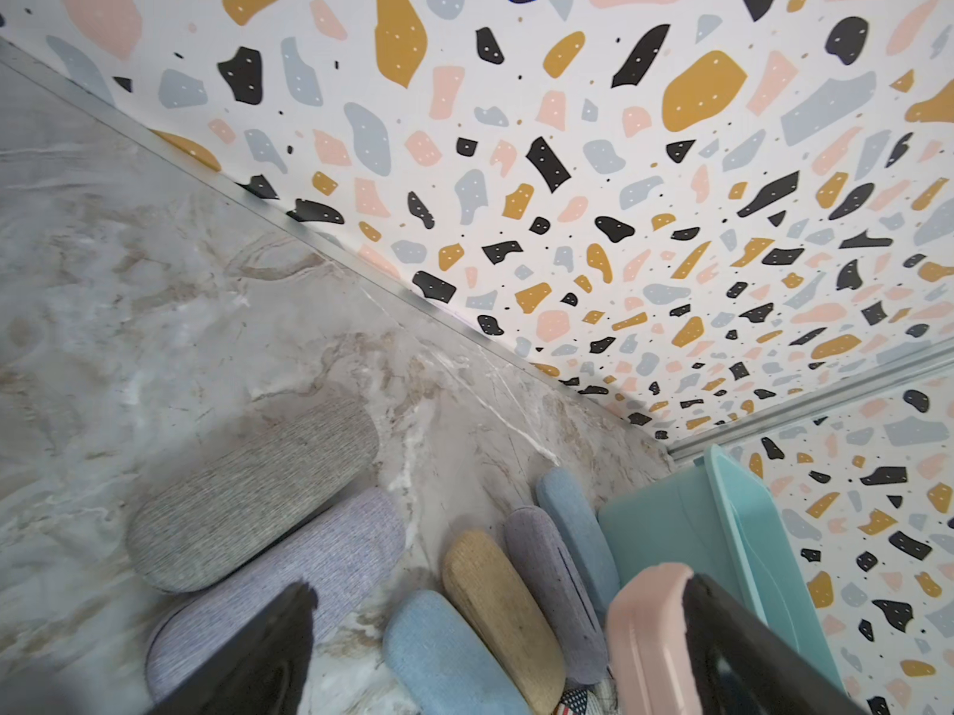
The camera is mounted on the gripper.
> Is it true that the part of the pink case at [652, 668] is anywhere but the left half of the image?
Yes.
> Pulling the pink case at [652, 668] toward the side edge of the photo it's farthest from: right or left?
Left.
